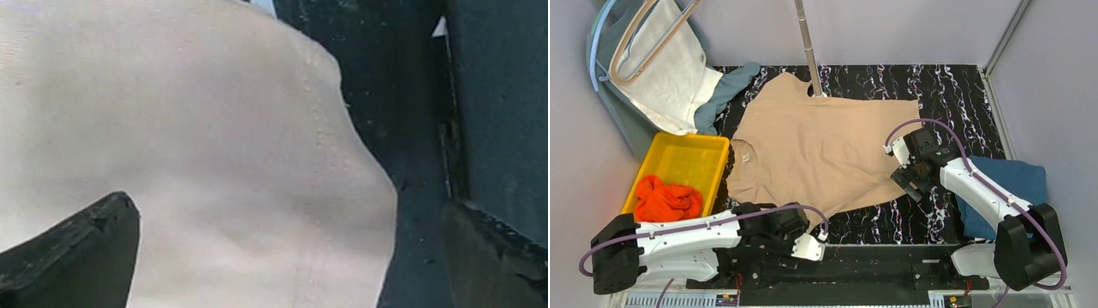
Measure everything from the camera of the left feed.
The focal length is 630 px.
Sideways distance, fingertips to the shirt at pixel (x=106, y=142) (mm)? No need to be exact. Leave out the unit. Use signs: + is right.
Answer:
-49
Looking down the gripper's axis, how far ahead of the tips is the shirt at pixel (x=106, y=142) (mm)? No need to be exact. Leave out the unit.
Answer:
22
